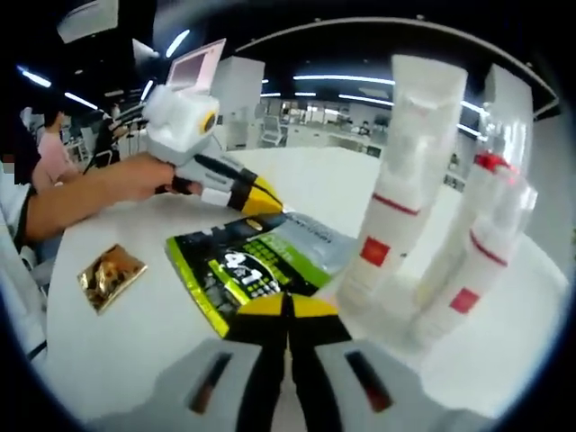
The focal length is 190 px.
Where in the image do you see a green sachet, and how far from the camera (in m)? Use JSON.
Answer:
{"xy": [243, 270], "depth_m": 0.142}

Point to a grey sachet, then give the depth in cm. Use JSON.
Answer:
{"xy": [310, 238], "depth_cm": 19.2}

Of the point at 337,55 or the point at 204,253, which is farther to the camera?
the point at 337,55

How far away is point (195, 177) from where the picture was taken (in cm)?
17.8

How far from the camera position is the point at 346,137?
2642mm

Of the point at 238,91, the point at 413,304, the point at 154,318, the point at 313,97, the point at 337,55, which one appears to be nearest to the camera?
the point at 154,318

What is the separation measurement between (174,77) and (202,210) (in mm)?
778

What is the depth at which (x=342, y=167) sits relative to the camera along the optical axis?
53.4 cm

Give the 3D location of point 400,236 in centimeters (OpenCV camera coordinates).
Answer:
(5.8, 1.1, 8.5)

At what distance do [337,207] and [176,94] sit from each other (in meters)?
0.263

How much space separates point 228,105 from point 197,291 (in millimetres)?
4811

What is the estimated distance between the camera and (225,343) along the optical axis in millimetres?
64

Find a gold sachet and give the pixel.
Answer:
(110,273)

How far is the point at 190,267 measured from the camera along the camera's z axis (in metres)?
0.136

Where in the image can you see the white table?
[117, 351]

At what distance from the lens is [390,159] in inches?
3.44

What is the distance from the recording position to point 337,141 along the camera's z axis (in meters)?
2.635

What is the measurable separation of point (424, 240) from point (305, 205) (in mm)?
194

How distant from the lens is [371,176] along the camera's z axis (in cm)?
51.0

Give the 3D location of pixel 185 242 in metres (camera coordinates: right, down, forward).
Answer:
(-0.096, 0.027, 0.160)

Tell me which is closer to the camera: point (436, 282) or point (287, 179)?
point (436, 282)
